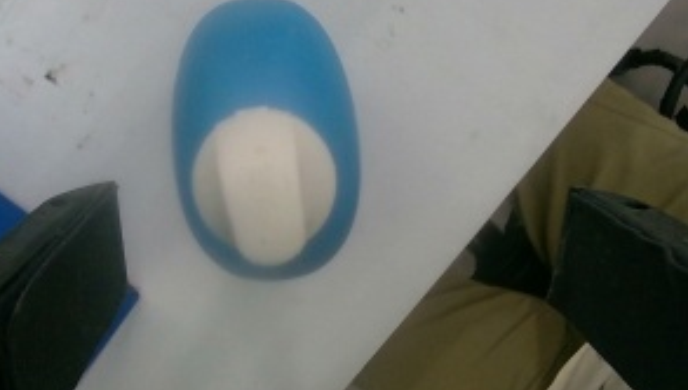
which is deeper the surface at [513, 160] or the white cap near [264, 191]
That's the surface at [513, 160].
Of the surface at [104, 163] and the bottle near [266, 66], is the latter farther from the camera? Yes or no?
no
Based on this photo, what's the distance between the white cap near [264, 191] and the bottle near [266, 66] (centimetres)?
3.7 centimetres or so.
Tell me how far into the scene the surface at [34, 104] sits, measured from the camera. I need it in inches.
Somewhere near 10.8 inches.
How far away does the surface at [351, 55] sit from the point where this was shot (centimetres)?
About 29.4 centimetres from the camera.
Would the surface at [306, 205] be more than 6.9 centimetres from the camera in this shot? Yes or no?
yes
